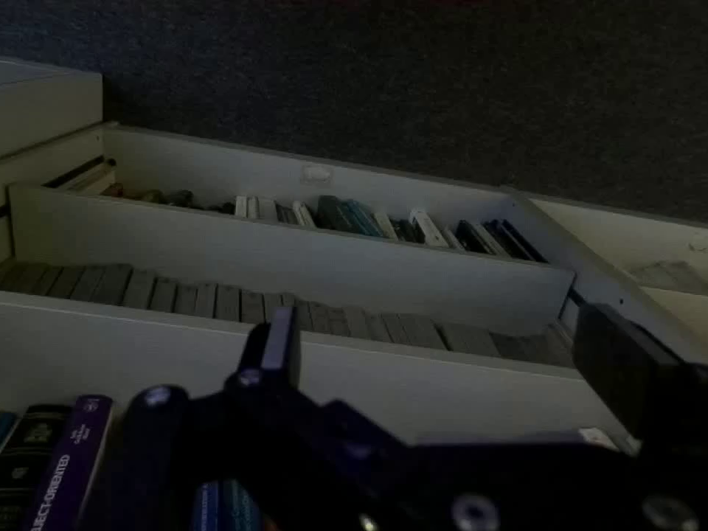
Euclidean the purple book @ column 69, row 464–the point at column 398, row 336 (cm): 49.5
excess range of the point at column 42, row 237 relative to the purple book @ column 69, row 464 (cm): 30.9
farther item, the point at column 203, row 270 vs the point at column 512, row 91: point at column 512, row 91
